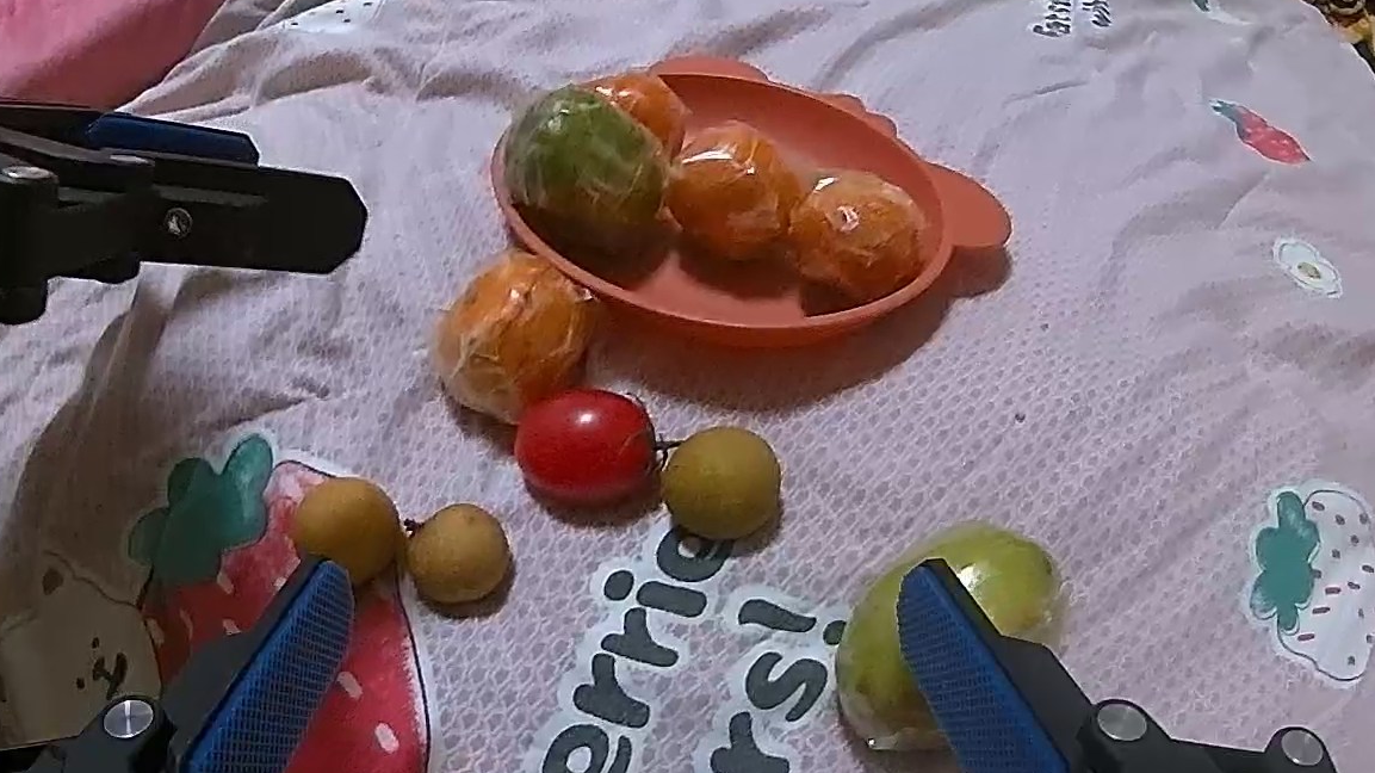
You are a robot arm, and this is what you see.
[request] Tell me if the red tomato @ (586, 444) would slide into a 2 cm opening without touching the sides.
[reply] no
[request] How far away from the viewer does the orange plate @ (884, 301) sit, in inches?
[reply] 7.0 in
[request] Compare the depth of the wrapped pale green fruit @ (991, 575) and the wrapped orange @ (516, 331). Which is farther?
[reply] the wrapped orange
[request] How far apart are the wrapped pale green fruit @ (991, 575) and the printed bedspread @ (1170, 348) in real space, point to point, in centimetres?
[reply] 11.7 cm
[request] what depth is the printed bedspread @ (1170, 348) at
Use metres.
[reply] 0.173 m
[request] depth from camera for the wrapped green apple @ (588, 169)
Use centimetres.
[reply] 20.0 cm
